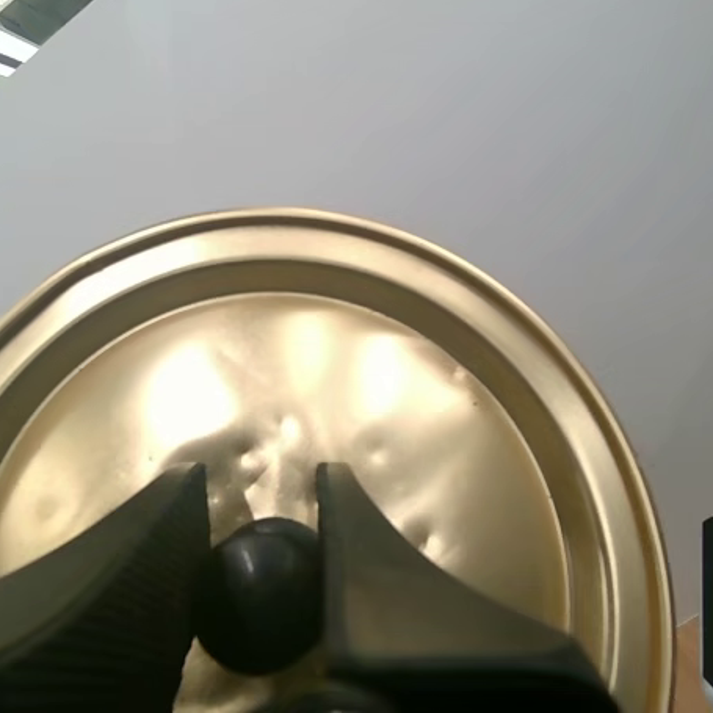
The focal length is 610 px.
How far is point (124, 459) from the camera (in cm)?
14.4
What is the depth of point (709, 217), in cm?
49.9
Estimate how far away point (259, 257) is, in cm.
14.6
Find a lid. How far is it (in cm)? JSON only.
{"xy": [441, 478], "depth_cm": 14.4}
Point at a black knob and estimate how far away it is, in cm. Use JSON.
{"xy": [264, 596], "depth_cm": 11.1}
